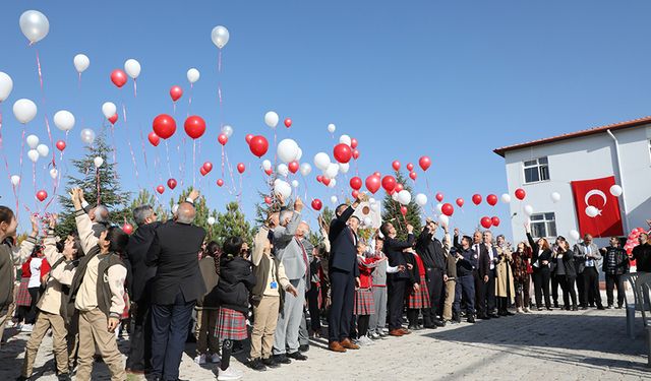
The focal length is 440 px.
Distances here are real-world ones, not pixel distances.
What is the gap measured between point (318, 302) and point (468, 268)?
3.40 metres

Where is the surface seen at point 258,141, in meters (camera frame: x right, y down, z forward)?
(-1.25, -0.92, 8.23)

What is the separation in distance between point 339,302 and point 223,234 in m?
22.3

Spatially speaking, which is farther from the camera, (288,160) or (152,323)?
(288,160)

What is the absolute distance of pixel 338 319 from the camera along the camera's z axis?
19.8 ft

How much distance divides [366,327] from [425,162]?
6.13 meters

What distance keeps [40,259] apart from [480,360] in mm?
8101

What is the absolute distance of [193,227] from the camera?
14.0 feet

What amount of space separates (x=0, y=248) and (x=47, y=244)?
1474mm

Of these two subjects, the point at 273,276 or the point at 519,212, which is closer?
the point at 273,276

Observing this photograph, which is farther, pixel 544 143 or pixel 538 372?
pixel 544 143

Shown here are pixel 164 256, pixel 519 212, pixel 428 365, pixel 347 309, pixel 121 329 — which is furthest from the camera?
pixel 519 212

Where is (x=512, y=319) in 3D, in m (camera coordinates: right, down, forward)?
(3.98, 2.76, 9.33)

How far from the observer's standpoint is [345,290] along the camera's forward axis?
6.10m

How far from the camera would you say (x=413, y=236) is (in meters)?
7.59

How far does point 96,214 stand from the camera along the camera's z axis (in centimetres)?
532

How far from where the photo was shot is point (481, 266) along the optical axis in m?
9.42

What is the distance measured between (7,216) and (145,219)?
1681 millimetres

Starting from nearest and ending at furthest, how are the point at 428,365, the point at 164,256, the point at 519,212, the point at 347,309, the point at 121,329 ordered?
the point at 164,256 → the point at 428,365 → the point at 347,309 → the point at 121,329 → the point at 519,212

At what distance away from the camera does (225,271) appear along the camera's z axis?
487 cm

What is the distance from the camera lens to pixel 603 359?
16.7 feet

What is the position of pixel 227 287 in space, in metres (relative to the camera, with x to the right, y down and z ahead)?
(-1.08, 1.07, 4.83)

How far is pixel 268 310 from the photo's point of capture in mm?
5098
